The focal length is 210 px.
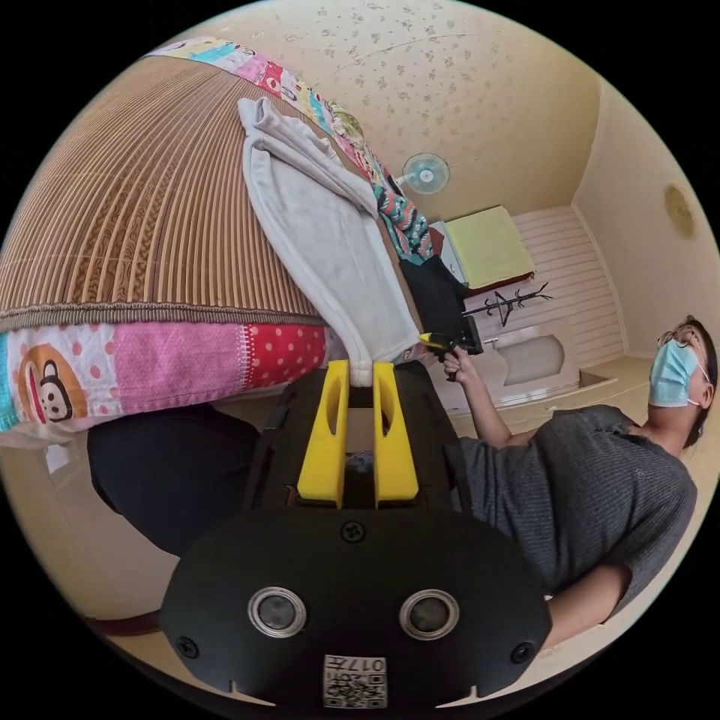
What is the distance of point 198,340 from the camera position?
0.172 metres

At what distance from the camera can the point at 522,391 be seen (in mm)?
2814

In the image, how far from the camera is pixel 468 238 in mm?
2367

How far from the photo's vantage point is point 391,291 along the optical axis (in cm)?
61.6

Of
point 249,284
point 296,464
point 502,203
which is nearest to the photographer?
point 296,464

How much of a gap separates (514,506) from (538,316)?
133.67 inches

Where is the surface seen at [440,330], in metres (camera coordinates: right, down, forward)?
(0.370, -0.181, 0.953)

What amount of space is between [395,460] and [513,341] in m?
3.540

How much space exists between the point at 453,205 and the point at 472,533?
3.236 metres

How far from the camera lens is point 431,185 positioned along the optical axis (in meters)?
1.428

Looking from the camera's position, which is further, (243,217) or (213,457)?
(243,217)

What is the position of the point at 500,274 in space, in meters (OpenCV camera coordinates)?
(1.836, -1.243, 2.302)

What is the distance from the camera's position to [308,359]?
12.07 inches

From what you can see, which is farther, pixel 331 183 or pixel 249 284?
pixel 331 183

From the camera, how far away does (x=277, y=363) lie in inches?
10.20

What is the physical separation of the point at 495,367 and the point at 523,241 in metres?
2.017

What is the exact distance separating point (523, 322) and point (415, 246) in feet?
8.698

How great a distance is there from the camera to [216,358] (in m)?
0.191

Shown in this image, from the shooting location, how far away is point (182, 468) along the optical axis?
14.2 cm

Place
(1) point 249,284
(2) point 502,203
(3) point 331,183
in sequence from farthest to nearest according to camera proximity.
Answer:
(2) point 502,203 > (3) point 331,183 > (1) point 249,284

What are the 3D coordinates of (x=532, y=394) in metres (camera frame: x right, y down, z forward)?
(2.728, 0.417, 2.730)

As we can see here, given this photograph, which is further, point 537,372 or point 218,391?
point 537,372

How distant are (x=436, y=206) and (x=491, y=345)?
214.1 cm
